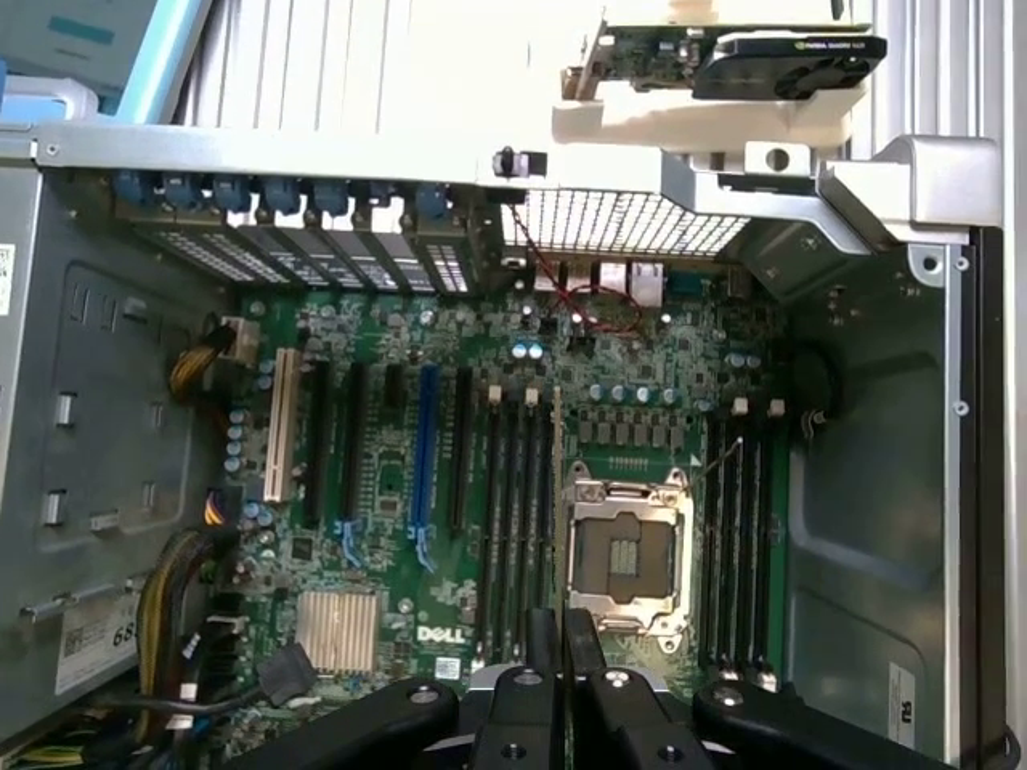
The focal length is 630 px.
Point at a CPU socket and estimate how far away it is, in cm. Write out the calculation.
Position in the image: (629, 570)
Edges: (624, 633), (629, 484)
Span in the image = sqrt((629 - 624)^2 + (633 - 484)^2) = 149 px
Real span ≈ 8.3 cm
Depth = focal length * real span / span in the image = 630 * 8.3 / 149 = 35.1 cm
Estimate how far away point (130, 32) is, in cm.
37.7
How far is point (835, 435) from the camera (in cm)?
31.8
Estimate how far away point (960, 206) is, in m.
0.217
